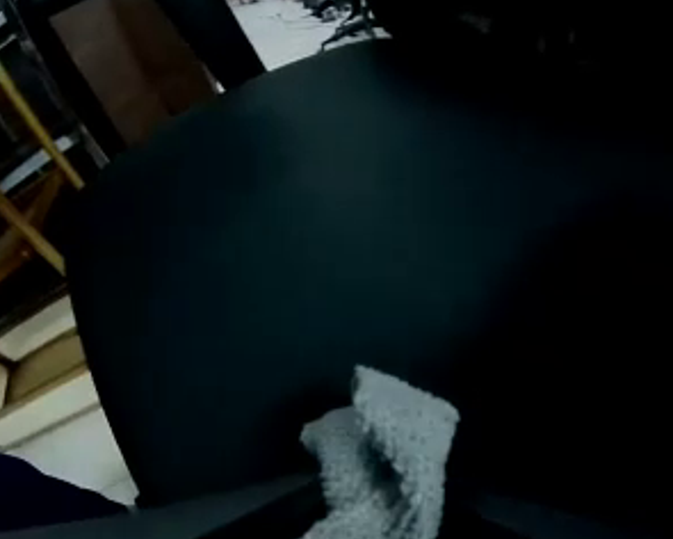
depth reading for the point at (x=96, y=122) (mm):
674
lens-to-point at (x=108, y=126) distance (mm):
691
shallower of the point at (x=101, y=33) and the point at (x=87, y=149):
point at (x=101, y=33)
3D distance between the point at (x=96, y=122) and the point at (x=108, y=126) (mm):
27
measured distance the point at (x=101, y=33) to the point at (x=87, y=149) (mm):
252
